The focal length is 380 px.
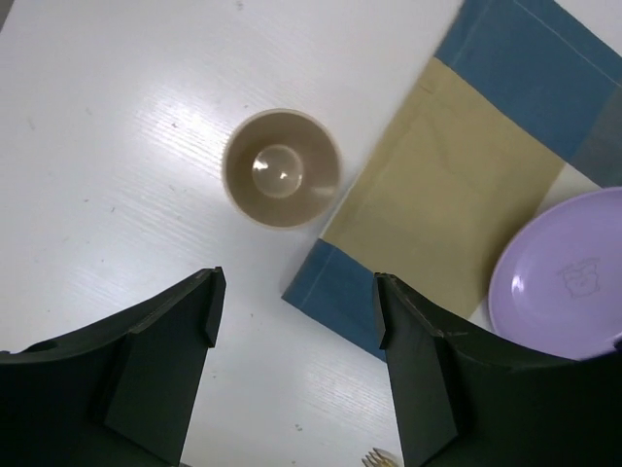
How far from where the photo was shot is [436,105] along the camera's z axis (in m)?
0.352

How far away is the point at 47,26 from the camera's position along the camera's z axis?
0.308 meters

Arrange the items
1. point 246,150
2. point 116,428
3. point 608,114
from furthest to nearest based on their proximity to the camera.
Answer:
point 608,114, point 246,150, point 116,428

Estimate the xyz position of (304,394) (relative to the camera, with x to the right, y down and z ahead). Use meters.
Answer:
(-0.007, 0.160, 0.386)

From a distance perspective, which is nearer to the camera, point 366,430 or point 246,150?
point 246,150

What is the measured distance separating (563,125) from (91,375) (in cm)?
43.7

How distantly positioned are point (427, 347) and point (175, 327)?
68 millimetres

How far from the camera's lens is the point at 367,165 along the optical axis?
0.354m

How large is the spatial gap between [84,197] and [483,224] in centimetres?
37.3

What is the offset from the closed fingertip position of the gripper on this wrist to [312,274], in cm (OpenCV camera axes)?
(0.7, 1.9, 21.1)

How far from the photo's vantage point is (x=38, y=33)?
1.010 ft

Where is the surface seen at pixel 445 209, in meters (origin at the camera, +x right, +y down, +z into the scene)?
(0.131, -0.027, 0.370)

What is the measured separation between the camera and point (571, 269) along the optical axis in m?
0.395

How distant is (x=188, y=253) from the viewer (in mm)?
350

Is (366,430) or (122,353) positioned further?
(366,430)

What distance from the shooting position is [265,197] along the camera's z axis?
1.134ft

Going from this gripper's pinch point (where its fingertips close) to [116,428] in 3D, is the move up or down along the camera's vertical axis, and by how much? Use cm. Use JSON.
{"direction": "down", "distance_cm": 2.2}

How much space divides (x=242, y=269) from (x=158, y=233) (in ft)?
0.268

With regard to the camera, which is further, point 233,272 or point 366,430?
point 366,430

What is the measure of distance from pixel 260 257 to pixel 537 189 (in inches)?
11.11

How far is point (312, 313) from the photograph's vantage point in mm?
365

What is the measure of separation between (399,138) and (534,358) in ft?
1.020

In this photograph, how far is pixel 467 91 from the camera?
0.354 m

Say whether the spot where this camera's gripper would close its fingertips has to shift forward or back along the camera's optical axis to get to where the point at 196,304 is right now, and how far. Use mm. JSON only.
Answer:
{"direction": "back", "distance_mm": 23}

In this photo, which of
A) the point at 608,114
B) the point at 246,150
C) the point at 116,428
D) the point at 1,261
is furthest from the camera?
the point at 608,114

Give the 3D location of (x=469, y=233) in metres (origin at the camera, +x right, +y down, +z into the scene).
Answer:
(0.157, -0.003, 0.377)

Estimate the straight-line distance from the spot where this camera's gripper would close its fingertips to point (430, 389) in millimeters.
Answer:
74
